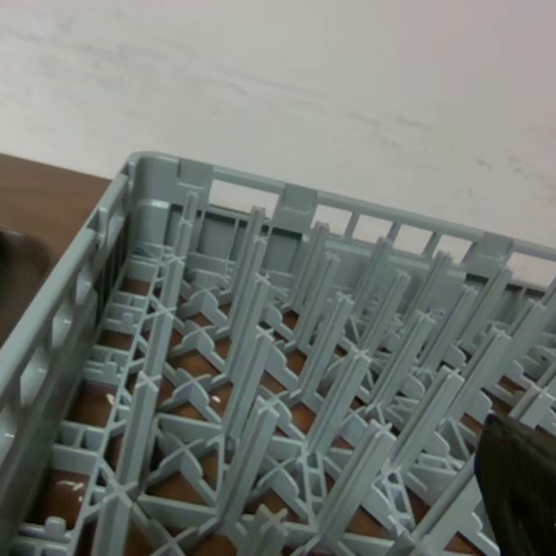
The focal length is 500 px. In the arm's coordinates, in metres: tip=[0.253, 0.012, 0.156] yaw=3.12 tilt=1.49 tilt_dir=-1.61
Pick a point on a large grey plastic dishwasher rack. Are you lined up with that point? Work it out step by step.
Large grey plastic dishwasher rack: at (320, 371)
Spot straight below the gripper: below the image
Gap right in the image ~ 0.094 m
Gap up in the image ~ 0.200 m
Image right, in the arm's axes = (cos(yaw), sin(yaw)) = (cos(3.12), sin(3.12)) = (-1.000, 0.022)
Image up, in the arm's axes = (-sin(yaw), cos(yaw)) = (-0.022, -1.000)
Move = gap right * image right + gap up * image up = 0.094 * (-1.000, 0.022) + 0.200 * (-0.022, -1.000) = (-0.098, -0.198) m
New position = tip + move = (0.253, 0.012) + (-0.098, -0.198) = (0.155, -0.186) m
Distance to move = sqrt((-0.098)**2 + (-0.198)**2) = 0.221 m
Lined up (within 0.02 m)? 0.221 >= 0.02, so no
